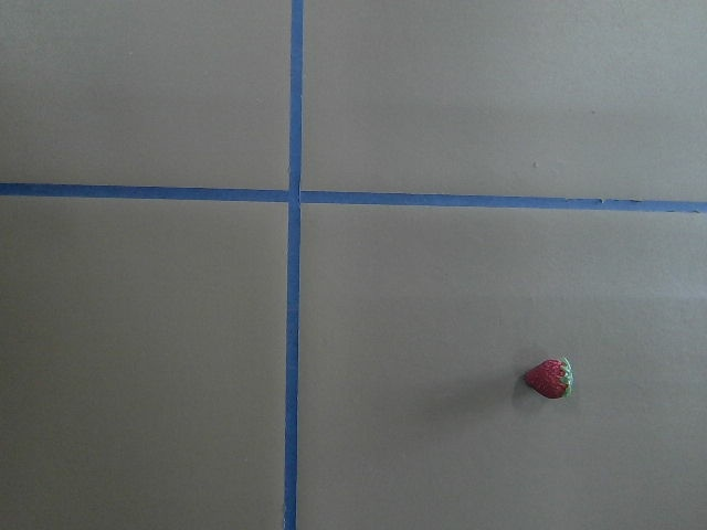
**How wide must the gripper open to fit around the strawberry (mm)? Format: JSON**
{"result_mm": 35}

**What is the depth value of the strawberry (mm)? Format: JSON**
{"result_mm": 410}

